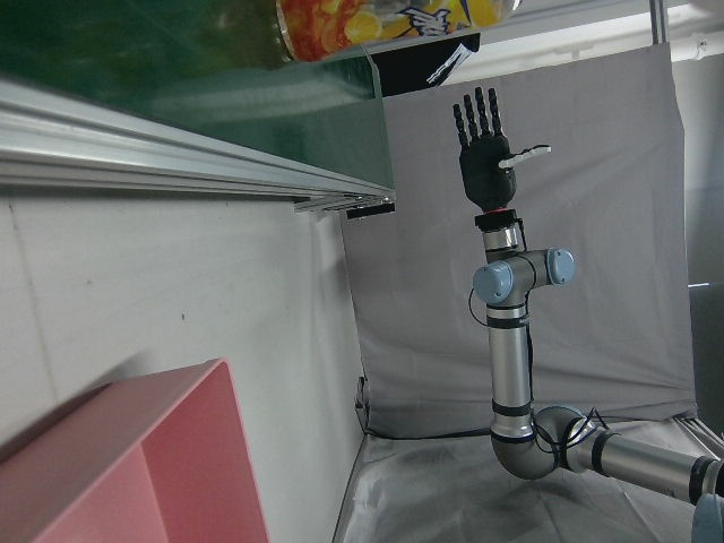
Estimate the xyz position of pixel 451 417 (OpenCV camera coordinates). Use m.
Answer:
(0.260, 0.433, 1.534)

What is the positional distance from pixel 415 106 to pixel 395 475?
3.181 ft

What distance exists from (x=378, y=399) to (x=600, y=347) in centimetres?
65.6

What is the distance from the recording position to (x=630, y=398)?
1.48m

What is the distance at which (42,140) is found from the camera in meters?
0.15

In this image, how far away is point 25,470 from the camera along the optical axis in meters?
0.32

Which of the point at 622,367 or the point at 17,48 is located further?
the point at 622,367

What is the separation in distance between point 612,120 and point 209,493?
1.34m

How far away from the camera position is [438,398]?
1558mm

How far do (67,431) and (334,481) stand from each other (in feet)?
2.72

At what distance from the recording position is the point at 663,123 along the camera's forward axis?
1.37 m

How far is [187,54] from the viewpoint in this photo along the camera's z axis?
0.25m

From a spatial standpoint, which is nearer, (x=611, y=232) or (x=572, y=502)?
(x=572, y=502)

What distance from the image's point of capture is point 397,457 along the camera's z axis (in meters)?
1.37

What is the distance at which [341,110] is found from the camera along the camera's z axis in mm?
661

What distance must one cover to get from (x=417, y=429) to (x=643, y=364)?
66.0 centimetres

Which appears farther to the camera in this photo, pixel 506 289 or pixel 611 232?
pixel 611 232

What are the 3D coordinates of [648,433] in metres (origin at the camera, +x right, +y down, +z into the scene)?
(0.773, 0.442, 1.410)

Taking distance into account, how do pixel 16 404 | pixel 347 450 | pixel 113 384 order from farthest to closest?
1. pixel 347 450
2. pixel 113 384
3. pixel 16 404

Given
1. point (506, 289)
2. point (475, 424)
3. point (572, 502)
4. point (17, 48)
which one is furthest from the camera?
point (475, 424)

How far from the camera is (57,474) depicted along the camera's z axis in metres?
0.30

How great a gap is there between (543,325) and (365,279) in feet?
1.72

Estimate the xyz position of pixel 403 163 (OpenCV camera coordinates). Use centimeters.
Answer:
(11.2, -30.1, 146.4)
